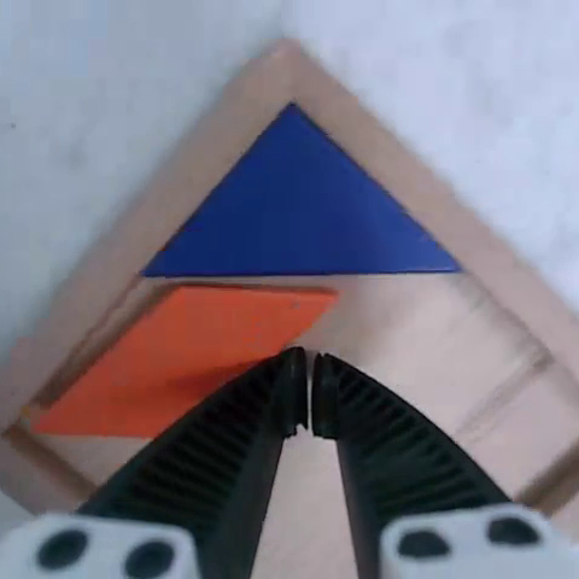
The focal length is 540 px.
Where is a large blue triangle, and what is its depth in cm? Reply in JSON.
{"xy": [297, 210], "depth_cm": 11.8}
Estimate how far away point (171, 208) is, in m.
0.118
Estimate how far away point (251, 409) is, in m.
0.107
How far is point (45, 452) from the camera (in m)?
0.130
